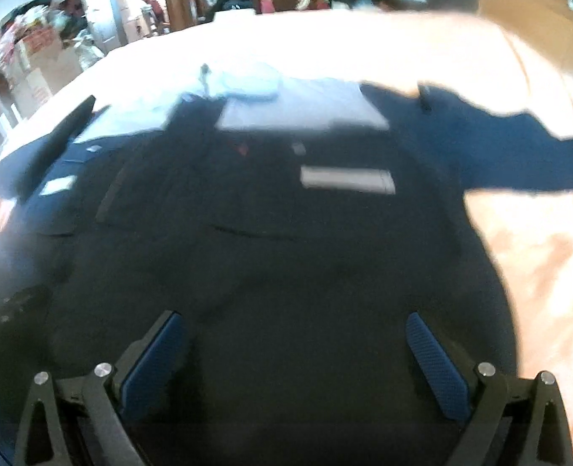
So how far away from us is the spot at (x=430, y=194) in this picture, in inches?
Approximately 7.6 inches.
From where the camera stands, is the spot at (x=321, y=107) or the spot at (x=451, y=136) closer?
The spot at (x=451, y=136).
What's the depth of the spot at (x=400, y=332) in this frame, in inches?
Approximately 5.2 inches.
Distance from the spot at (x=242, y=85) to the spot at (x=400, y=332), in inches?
Approximately 15.2 inches.
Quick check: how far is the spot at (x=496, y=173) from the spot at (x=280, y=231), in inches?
Approximately 9.1 inches.
